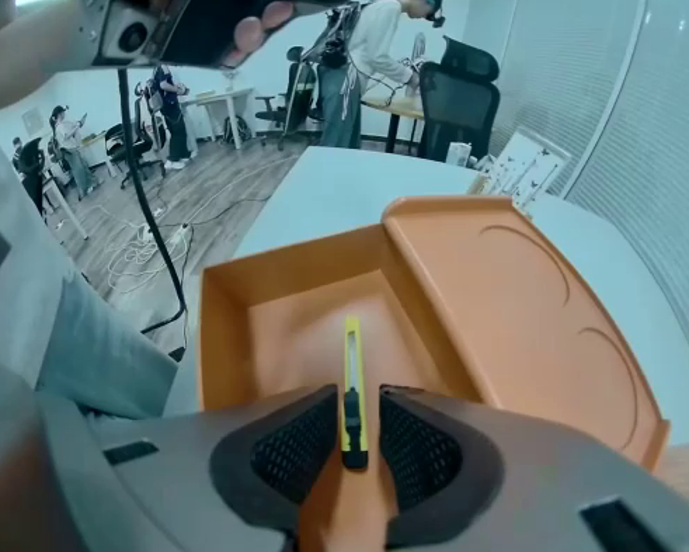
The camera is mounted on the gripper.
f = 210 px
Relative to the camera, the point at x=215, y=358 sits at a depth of 104 mm.
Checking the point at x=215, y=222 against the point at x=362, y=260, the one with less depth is the point at x=362, y=260.
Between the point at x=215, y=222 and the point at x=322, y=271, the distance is 1722 mm.
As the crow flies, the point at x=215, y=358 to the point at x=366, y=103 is 1499 mm.
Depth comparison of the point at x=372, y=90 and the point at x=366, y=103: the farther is the point at x=372, y=90.
